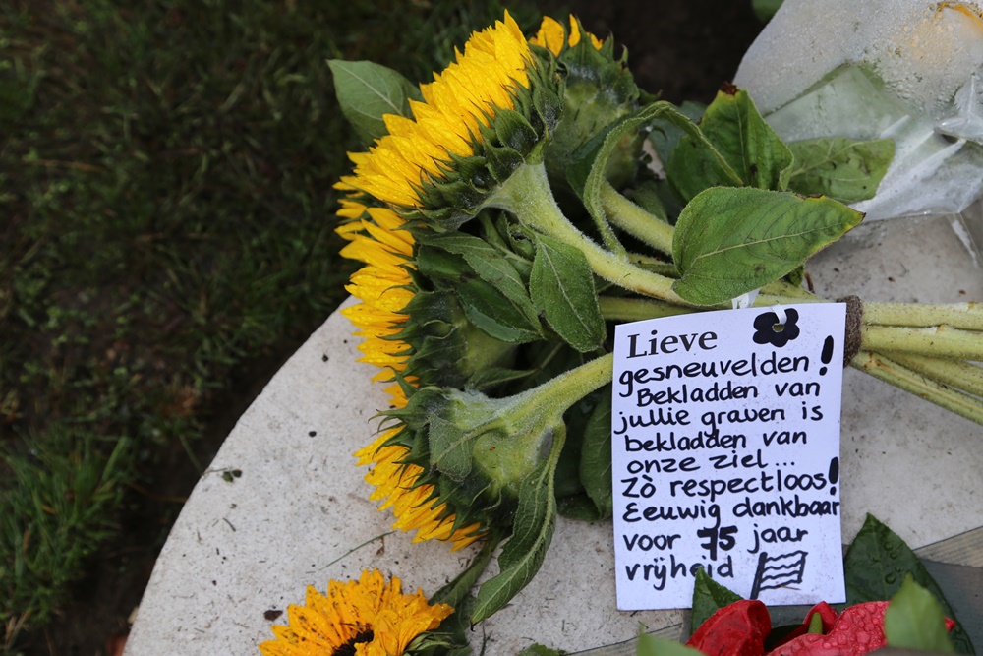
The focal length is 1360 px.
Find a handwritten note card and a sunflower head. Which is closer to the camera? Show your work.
Handwritten note card: pixel (729, 456), depth ~ 66.9 cm
Sunflower head: pixel (464, 130), depth ~ 58.7 cm
Comparison: 58.7 < 66.9
Closer to the camera: sunflower head
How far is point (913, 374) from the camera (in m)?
0.66
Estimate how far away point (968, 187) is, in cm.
71.2
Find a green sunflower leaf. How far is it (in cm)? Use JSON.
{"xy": [524, 537], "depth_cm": 62.1}
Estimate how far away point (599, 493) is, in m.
0.68
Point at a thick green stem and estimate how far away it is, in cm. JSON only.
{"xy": [558, 227], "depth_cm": 63.0}
